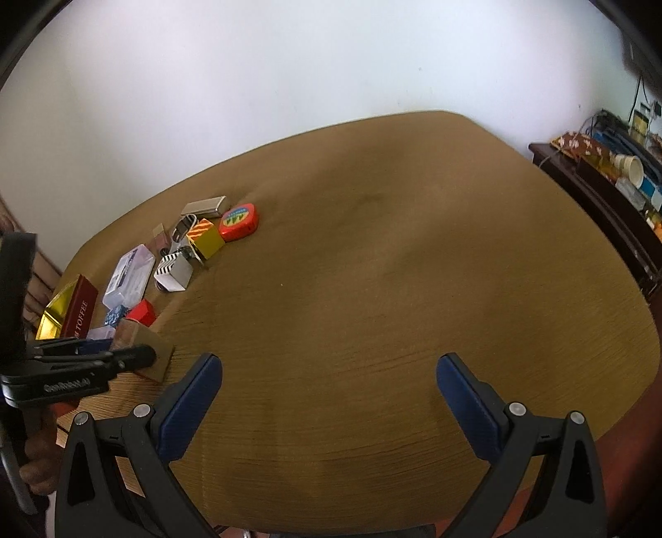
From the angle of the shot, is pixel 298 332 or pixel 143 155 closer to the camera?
pixel 298 332

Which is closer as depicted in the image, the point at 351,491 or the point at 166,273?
the point at 351,491

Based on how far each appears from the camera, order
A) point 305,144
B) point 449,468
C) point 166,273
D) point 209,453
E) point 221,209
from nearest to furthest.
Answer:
point 449,468 < point 209,453 < point 166,273 < point 221,209 < point 305,144

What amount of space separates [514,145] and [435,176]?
46.8cm

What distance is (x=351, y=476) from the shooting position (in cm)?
11.6

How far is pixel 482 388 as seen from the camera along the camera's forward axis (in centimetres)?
7.4

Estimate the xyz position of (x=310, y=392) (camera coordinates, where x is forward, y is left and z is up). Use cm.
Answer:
(15.5, 1.3, -7.2)

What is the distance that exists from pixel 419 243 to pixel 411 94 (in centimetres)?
41.4

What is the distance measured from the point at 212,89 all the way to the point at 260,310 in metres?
0.481

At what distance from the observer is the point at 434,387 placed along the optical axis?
137mm

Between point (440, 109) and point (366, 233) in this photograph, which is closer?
point (366, 233)

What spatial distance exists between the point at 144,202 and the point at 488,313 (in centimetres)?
71.3

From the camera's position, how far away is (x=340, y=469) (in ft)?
0.394

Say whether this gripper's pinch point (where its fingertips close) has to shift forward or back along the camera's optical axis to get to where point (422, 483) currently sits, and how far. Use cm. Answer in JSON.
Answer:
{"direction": "back", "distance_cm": 2.6}

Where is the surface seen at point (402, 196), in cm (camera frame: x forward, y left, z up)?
(24.9, -7.5, 8.8)

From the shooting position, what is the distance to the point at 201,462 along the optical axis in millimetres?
135

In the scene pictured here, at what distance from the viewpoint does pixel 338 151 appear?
347 mm

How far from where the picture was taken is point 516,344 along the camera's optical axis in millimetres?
135

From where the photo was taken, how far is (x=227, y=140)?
46.9 centimetres

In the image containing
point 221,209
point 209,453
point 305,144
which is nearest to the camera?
point 209,453

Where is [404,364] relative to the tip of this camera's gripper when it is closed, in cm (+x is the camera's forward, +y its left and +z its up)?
(2.2, -4.6, -1.6)

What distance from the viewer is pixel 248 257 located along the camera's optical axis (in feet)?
0.817

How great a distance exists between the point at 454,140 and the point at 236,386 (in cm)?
40.9

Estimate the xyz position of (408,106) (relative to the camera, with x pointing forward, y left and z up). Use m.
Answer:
(0.425, -0.163, 0.363)

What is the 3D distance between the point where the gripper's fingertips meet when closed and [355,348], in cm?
4.1

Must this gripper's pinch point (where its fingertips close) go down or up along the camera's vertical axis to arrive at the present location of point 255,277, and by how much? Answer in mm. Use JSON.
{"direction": "up", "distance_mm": 40}

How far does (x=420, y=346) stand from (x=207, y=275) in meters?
0.218
